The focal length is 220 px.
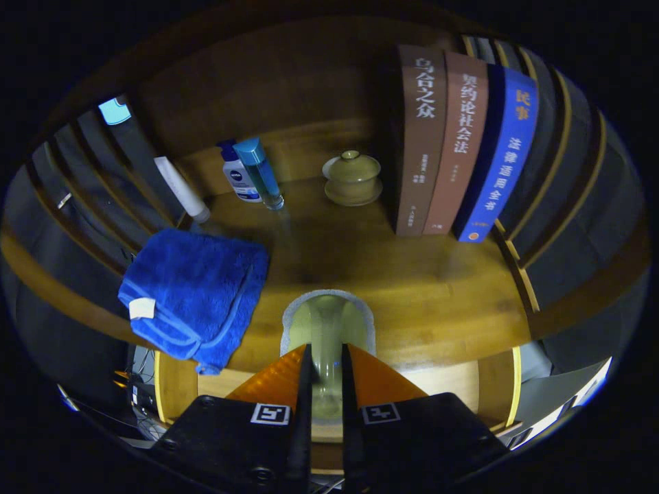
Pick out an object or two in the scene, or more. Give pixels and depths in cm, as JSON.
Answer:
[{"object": "cup", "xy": [327, 330], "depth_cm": 13.2}]

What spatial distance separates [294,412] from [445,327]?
0.20 m

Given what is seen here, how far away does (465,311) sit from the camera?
21.0 cm

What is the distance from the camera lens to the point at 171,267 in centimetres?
22.8

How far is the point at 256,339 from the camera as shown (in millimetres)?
229

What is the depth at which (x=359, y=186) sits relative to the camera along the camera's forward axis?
30.4 cm

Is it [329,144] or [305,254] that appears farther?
[329,144]

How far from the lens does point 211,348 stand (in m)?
0.20

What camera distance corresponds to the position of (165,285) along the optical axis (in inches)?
8.45

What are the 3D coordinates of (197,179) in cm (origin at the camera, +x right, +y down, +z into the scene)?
(-27.3, -16.4, 39.1)

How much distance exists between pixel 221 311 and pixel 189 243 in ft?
0.38

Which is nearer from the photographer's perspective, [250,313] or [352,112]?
[250,313]

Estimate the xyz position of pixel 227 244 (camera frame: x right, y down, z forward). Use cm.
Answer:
(-12.3, -0.4, 25.4)

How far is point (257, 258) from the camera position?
270 mm

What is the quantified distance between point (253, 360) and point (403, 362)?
0.16m

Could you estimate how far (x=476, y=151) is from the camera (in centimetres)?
15.3

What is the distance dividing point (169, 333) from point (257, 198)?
29.3 cm

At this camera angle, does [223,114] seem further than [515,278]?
Yes
